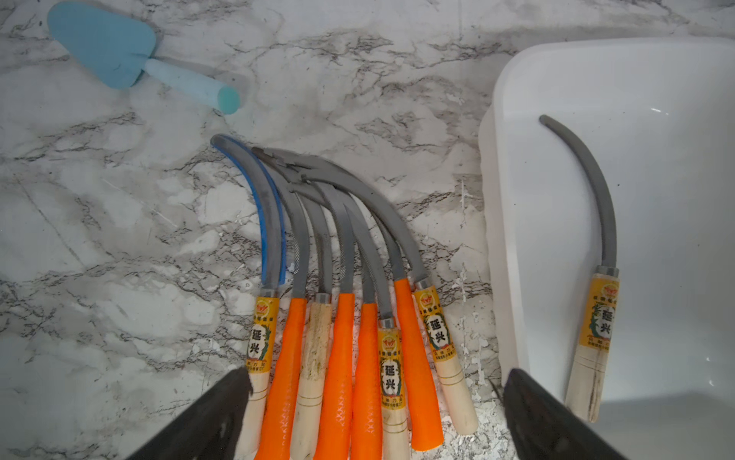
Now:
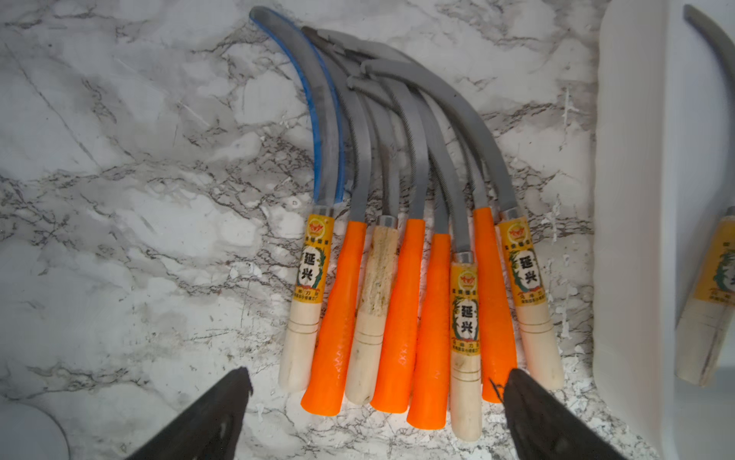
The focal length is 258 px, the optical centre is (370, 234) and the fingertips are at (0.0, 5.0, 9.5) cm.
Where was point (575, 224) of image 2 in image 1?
[479, 286]
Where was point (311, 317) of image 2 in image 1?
[259, 385]
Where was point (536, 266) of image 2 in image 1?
[444, 327]
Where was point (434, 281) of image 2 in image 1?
[365, 344]
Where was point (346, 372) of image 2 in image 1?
[290, 432]
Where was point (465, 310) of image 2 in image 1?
[388, 369]
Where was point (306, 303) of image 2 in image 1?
[254, 373]
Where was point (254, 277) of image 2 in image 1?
[213, 351]
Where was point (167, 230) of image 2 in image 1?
[139, 315]
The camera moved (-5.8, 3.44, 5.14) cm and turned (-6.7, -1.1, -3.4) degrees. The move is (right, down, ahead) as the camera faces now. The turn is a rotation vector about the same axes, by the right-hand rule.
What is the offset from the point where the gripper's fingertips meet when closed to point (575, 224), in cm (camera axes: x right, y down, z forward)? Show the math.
In image 1: (479, 286)
Lens distortion: small
Corrected for the turn = (479, 286) rotated by (6.7, 1.1, 3.4) degrees = (480, 262)
Parallax in x = 480 - 575 = -95 px
Pixels from centre = 480 - 370 = 110 px
Depth = (focal length * move right - pixels from centre * move ahead) / parallax = (258 * (-5.8) - 110 * 5.14) / (-95) = (-1496.4 - 565.4) / (-95) = -2061.8 / (-95) = 21.7 cm
Right of the camera = (x - centre x) * depth / focal length = (575 - 370) * 21.7 / 258 = 17.2 cm
Down from the camera = (y - centre y) * depth / focal length = (224 - 234) * 21.7 / 258 = -0.8 cm
Offset = (right, down, depth) - fingertips = (17.2, -0.8, 21.7) - (0.0, 5.0, 9.5) = (17.2, -5.8, 12.2) cm
Would closing now pinch that exact spot? no
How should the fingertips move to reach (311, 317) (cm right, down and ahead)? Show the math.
In image 1: (259, 385)
Lens distortion: small
Corrected for the turn = (259, 385) rotated by (6.7, 1.1, 3.4) degrees = (264, 340)
Parallax in x = 264 - 311 = -47 px
Pixels from centre = 264 - 370 = -106 px
Depth = (focal length * move right - pixels from centre * move ahead) / parallax = (258 * (-5.8) - (-106) * 5.14) / (-47) = (-1496.4 - (-544.84)) / (-47) = -951.56 / (-47) = 20.2 cm
Right of the camera ≈ -4.6 cm
Down from the camera ≈ 6.1 cm
Offset = (right, down, depth) - fingertips = (-4.6, 6.1, 20.2) - (0.0, 5.0, 9.5) = (-4.6, 1.1, 10.7) cm
Would closing now pinch that exact spot? no
